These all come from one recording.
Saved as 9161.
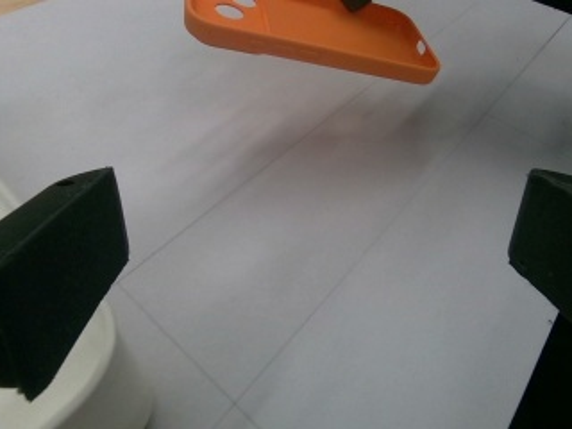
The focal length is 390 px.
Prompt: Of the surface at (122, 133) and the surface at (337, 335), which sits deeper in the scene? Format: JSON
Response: {"result": "surface at (122, 133)"}

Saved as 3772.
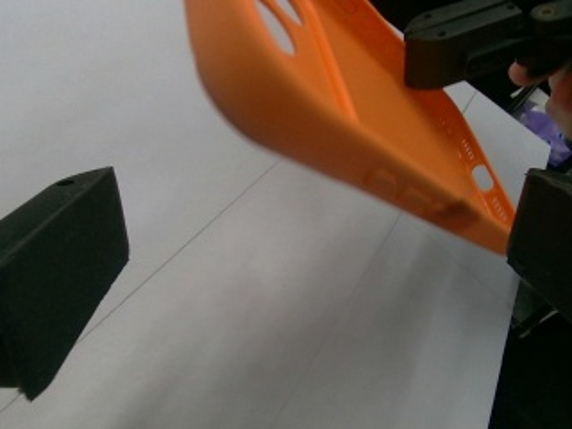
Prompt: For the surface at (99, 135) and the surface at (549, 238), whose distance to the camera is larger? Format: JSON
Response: {"result": "surface at (99, 135)"}

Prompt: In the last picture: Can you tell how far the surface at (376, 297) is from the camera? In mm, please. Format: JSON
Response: {"result_mm": 244}

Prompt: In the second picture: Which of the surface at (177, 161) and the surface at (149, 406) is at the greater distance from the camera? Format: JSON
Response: {"result": "surface at (177, 161)"}

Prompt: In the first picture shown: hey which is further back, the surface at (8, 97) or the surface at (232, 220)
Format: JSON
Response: {"result": "surface at (8, 97)"}

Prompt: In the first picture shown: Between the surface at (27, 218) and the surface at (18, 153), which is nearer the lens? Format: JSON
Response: {"result": "surface at (27, 218)"}

